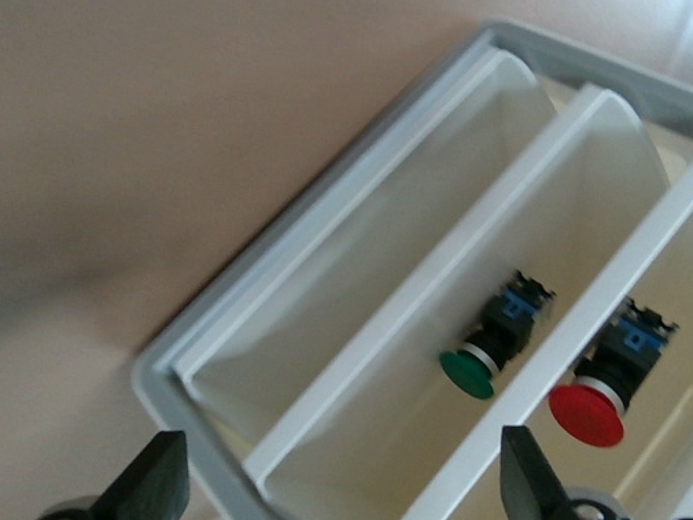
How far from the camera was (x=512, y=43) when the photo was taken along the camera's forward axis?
0.290 meters

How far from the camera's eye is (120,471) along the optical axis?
13.00 inches

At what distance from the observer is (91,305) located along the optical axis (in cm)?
24.3

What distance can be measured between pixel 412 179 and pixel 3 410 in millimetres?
223

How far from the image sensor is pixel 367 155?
28.5cm

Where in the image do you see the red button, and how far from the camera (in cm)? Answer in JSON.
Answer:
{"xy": [585, 410], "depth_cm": 27.8}

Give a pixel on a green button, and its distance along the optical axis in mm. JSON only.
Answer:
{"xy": [470, 373], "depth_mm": 317}

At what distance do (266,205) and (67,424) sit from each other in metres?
0.148

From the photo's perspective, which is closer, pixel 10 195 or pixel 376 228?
pixel 10 195

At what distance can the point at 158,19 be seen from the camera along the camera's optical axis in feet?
0.614

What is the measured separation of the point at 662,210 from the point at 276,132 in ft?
0.585

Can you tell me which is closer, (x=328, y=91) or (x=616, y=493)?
(x=328, y=91)

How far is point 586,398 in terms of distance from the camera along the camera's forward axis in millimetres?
273

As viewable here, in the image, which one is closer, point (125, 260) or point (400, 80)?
point (125, 260)

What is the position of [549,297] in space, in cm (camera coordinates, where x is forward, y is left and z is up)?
(33.3, -13.0, -2.4)

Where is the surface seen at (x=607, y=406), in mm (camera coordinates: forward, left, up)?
(269, -135, -76)

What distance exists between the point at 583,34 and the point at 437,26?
17.9 cm

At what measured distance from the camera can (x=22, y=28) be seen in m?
0.164

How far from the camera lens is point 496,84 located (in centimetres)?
29.3
